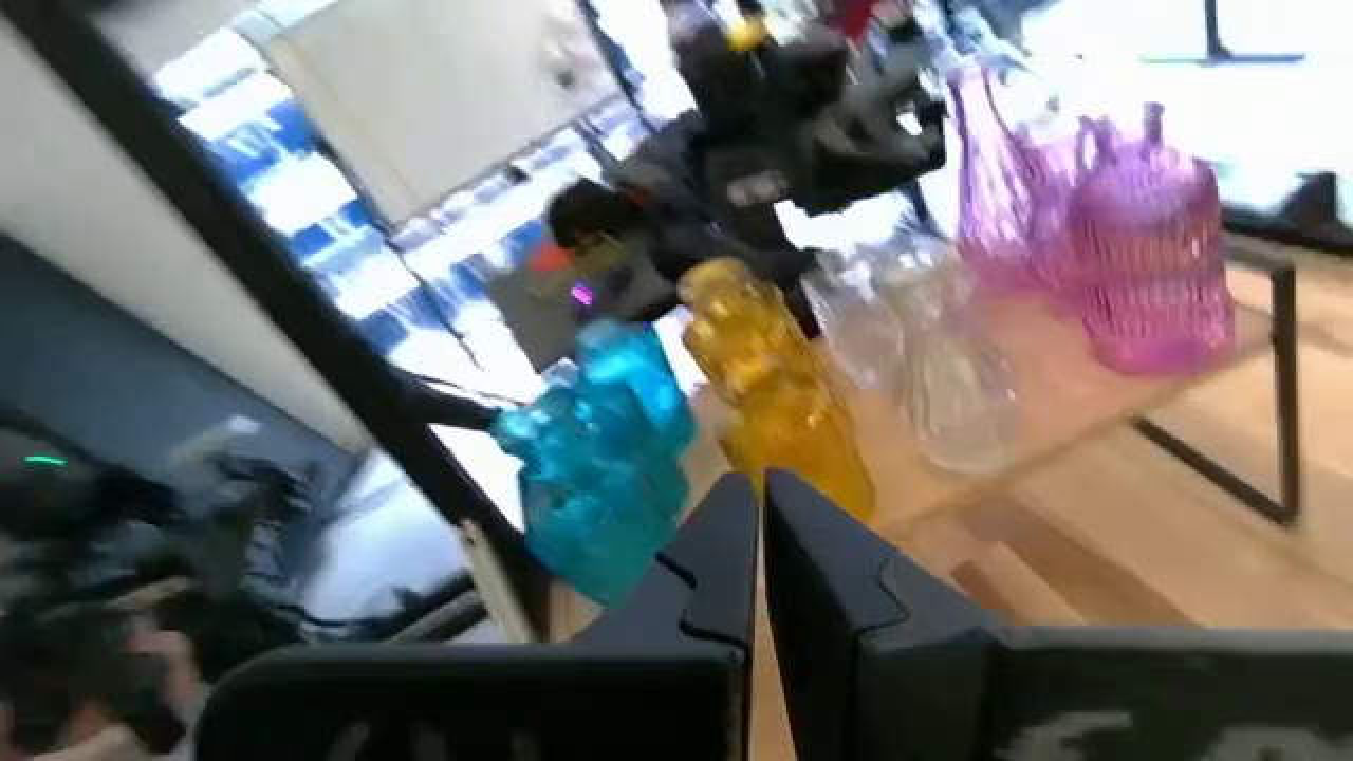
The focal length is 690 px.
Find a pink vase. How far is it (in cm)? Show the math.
Pixel: (1144, 214)
Endpoints: (1135, 145), (1164, 371)
Size in the image = √((1164 − 1135)² + (371 − 145)²) = 228 px
Real size ≈ 11.4 cm
Distance from the camera = focal length × real size ÷ size in the image = 690 × 11.4 ÷ 228 = 34.5 cm
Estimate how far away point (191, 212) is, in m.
0.470
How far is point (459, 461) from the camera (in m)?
0.602
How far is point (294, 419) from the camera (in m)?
3.069
